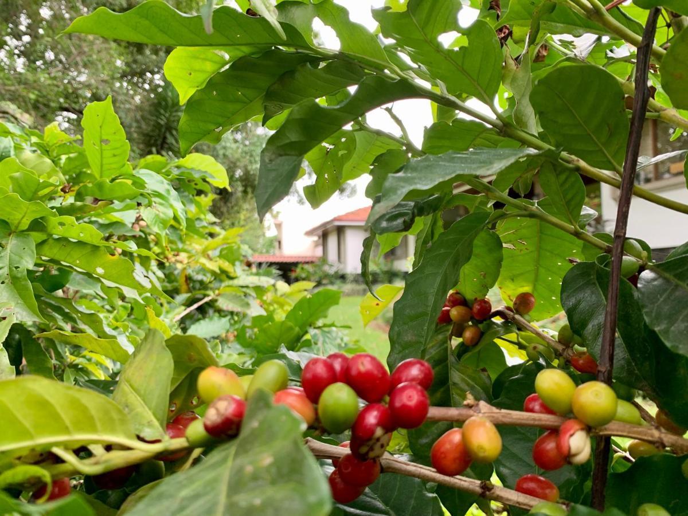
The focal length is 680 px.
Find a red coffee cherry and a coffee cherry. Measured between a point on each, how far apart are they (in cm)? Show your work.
Red coffee cherry: at (367, 377), depth ~ 20.7 cm
Coffee cherry: at (337, 407), depth ~ 19.4 cm
Offset across the image ~ 1.1 cm
Depth offset = 20.7 - 19.4 = 1.3 cm
Distance = sqrt(offset across the image**2 + depth offset**2) = sqrt(1.1**2 + 1.3**2) = 1.7 cm
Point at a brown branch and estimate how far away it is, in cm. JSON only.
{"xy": [619, 241], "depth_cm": 24.4}
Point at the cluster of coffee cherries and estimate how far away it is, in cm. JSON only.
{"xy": [372, 417], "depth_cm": 19.9}
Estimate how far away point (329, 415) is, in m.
0.194
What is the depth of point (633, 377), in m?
0.265
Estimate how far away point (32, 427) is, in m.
0.182
